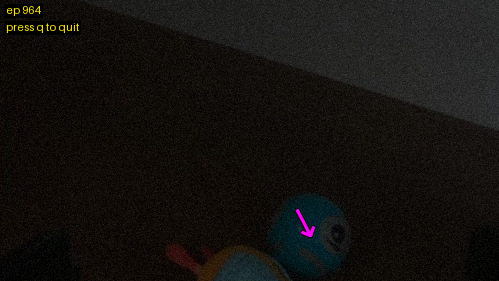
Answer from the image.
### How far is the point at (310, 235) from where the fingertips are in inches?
7.4

